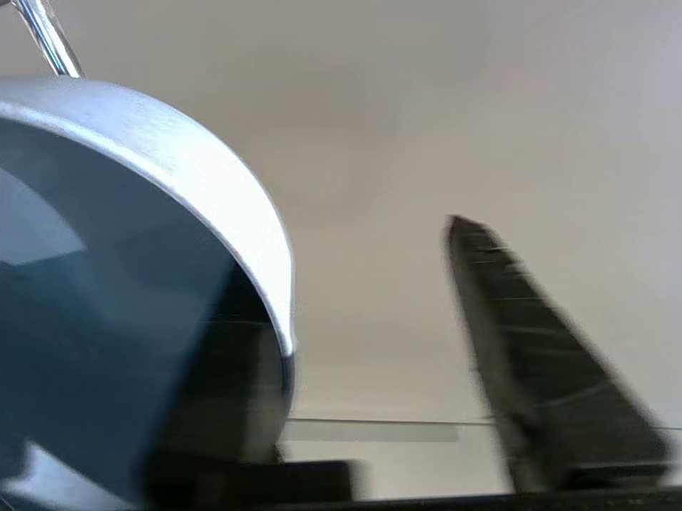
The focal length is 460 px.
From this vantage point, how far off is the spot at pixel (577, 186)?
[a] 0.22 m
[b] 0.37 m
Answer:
[a] 0.22 m
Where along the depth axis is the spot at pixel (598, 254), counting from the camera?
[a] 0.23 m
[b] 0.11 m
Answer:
[a] 0.23 m
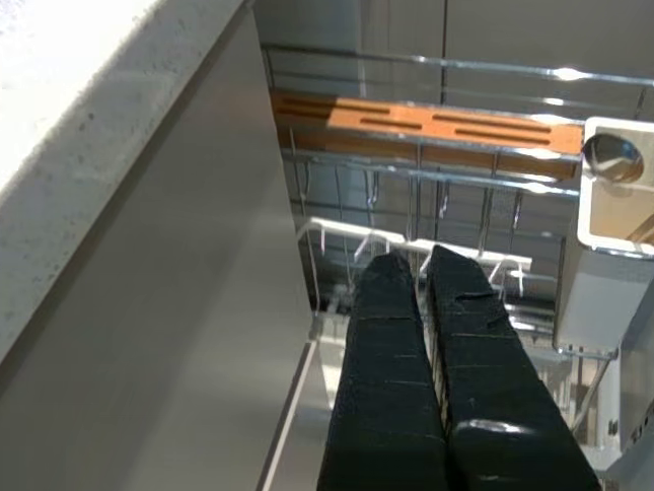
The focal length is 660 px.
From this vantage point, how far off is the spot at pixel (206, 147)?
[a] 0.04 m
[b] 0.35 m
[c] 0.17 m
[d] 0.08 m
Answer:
[b] 0.35 m
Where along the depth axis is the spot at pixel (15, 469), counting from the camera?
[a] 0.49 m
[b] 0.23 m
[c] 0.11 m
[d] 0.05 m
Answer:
[b] 0.23 m
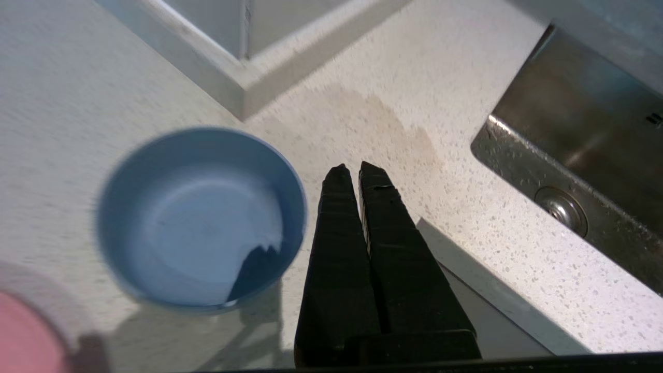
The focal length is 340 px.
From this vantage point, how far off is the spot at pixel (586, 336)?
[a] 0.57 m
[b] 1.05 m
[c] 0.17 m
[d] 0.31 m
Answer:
[d] 0.31 m
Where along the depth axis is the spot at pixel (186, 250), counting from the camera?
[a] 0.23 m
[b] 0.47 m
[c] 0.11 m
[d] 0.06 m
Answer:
[a] 0.23 m
